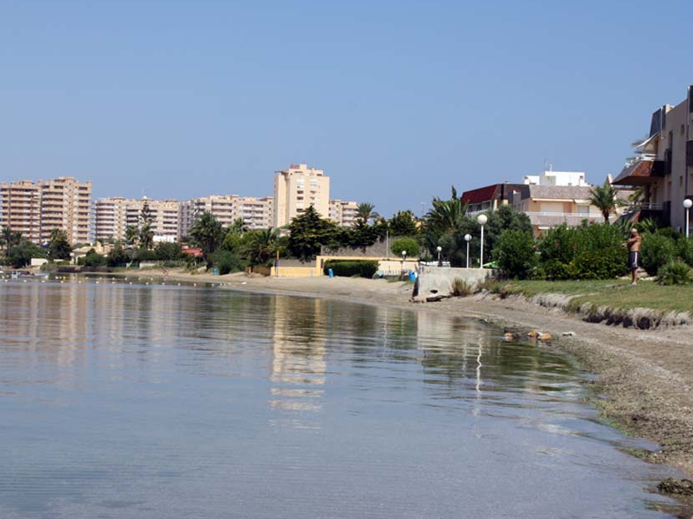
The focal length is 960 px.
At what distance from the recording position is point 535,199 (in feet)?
262

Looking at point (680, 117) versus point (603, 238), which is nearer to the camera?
point (603, 238)

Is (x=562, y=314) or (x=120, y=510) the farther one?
(x=562, y=314)

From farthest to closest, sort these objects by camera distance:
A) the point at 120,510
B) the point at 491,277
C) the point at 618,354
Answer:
the point at 491,277 → the point at 618,354 → the point at 120,510

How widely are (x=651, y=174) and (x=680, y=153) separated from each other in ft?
10.5

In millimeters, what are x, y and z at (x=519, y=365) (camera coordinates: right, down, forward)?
(3403, 2094, 18894)

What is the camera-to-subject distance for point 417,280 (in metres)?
54.8

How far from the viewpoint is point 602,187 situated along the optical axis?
235 ft

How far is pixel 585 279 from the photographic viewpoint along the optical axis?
40551mm

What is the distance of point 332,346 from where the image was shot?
23.2 metres

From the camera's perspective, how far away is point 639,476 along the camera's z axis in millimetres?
9053

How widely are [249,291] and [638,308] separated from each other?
165 ft

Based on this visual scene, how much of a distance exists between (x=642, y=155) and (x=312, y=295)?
946 inches

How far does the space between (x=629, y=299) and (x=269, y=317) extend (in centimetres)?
1367

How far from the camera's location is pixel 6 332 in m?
25.7

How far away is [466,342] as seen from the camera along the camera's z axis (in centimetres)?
2469

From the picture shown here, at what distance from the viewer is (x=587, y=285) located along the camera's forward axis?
3594cm

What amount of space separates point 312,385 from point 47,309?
25539 millimetres

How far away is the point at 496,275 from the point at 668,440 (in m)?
37.6

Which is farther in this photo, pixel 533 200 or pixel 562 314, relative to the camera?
pixel 533 200

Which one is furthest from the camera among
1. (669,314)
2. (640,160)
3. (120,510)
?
(640,160)

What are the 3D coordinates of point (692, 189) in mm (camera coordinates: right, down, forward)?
(18653, -3789, 51838)

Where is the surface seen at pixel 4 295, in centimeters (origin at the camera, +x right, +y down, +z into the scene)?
(-1938, 204, 5388)
